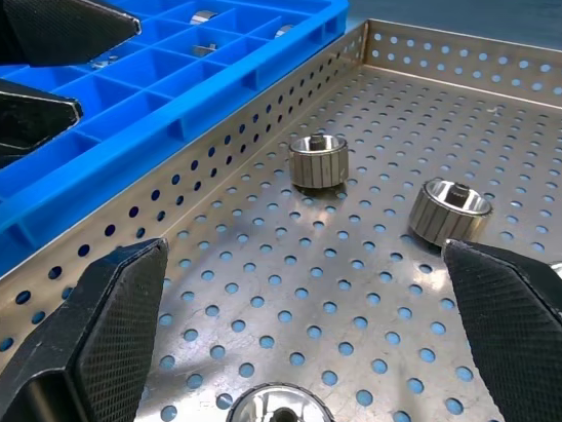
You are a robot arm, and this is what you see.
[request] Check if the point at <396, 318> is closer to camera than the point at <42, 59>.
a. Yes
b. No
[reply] b. No
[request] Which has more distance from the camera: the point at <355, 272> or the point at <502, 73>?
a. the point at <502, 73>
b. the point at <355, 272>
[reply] a. the point at <502, 73>
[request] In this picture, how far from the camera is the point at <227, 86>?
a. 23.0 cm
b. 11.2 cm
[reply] a. 23.0 cm
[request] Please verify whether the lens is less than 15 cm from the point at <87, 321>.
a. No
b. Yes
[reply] b. Yes
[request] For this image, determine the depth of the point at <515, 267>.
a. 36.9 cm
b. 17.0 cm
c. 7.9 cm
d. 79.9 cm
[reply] c. 7.9 cm
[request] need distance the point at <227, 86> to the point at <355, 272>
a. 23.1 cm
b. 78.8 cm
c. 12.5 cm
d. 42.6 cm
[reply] c. 12.5 cm
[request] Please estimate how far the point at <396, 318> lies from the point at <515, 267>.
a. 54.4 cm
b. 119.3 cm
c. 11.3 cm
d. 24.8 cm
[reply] c. 11.3 cm
